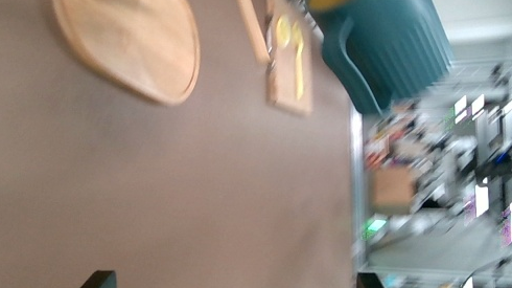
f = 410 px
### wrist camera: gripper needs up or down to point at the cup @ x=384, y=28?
up

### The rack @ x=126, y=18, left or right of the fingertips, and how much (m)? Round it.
left by 0.12

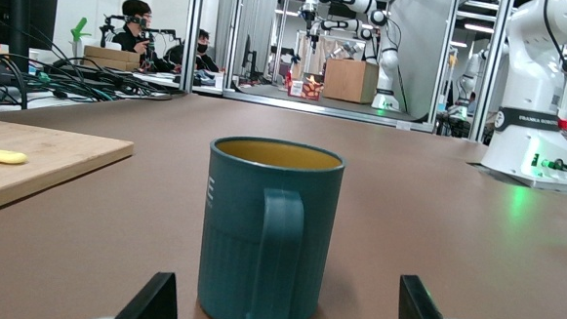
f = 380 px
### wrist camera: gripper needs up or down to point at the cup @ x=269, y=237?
up

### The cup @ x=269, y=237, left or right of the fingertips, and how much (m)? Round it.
left by 0.01

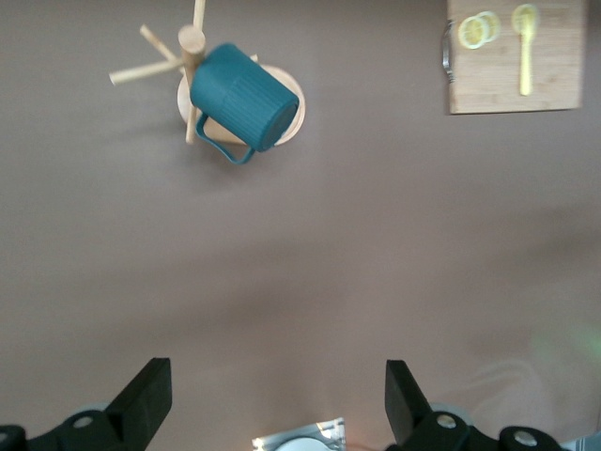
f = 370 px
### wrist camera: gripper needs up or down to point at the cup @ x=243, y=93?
up

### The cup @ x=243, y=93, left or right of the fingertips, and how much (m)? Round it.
left by 0.05

